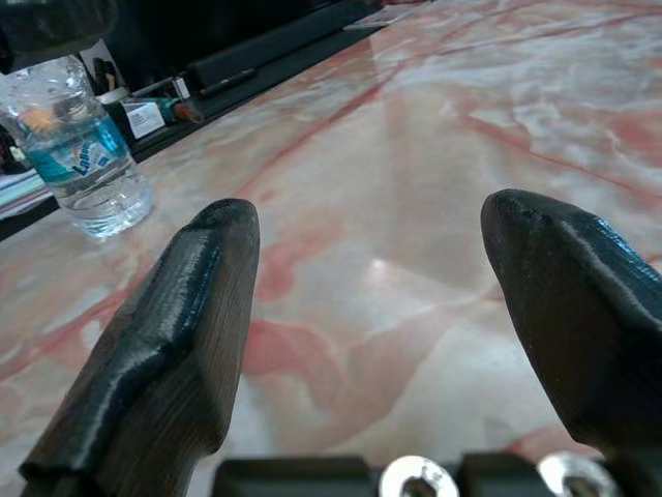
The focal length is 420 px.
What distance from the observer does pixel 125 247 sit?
27.5cm

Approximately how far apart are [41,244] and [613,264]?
0.355m

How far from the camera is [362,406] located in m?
0.144

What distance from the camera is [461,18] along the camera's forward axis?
512mm

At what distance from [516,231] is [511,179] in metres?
0.153

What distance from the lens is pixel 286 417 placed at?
0.485 ft

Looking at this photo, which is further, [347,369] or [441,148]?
[441,148]

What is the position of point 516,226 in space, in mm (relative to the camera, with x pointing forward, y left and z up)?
(83, -37, 4)

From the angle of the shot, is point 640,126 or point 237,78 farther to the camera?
point 237,78

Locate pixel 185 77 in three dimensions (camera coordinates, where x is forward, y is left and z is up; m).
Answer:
(0.998, 0.345, 0.400)

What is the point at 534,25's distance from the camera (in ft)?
1.363

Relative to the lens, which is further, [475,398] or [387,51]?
[387,51]

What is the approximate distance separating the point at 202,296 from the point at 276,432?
10.1 centimetres

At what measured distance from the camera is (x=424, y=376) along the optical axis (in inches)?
5.76

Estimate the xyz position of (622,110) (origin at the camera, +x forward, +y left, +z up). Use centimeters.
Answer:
(25.1, -17.7, 8.1)

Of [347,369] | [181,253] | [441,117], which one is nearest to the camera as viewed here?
[181,253]

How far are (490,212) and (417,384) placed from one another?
7.4cm

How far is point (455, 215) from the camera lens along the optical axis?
0.680 feet

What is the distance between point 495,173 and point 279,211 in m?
0.125

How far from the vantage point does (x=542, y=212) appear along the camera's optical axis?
76 mm

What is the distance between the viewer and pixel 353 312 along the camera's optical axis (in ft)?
0.586

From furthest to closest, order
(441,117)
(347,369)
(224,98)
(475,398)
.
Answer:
(224,98) → (441,117) → (347,369) → (475,398)

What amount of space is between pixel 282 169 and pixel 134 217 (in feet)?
0.351
